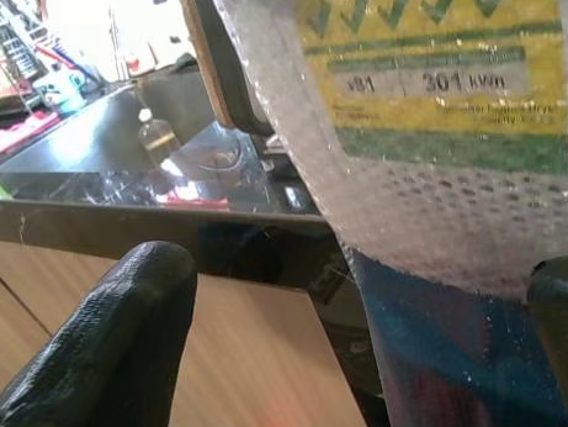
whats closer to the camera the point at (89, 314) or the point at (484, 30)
point at (89, 314)
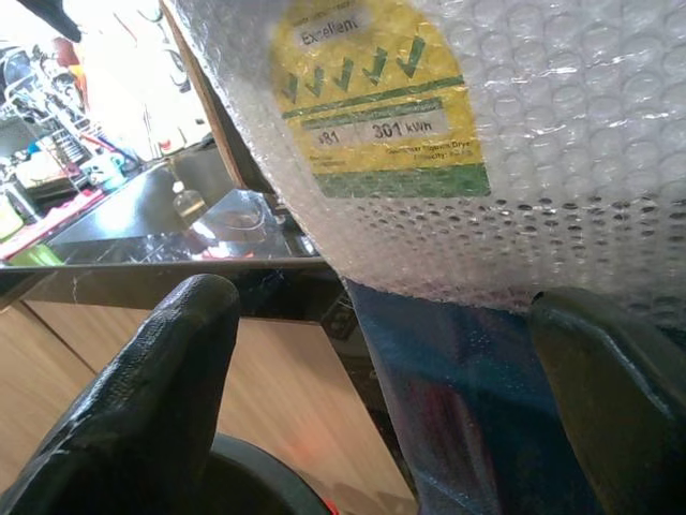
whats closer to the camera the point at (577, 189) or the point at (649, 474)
point at (649, 474)
